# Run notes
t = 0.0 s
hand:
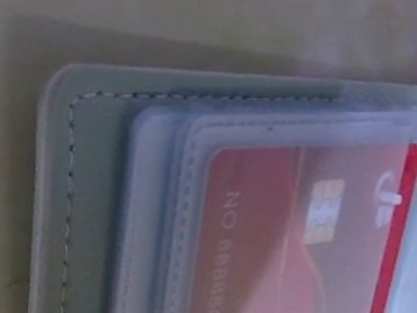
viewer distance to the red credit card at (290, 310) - 10.6 cm.
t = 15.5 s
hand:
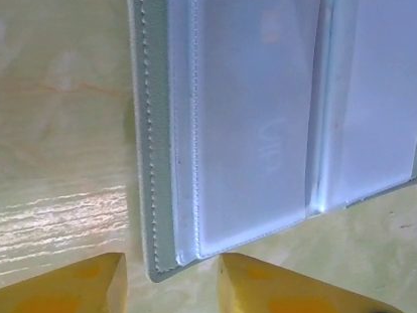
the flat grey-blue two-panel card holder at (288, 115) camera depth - 14.9 cm.
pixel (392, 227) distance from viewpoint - 23.0 cm.
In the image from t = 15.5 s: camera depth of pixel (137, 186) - 13.5 cm.
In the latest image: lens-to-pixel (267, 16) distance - 13.0 cm.
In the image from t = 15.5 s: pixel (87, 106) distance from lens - 11.6 cm.
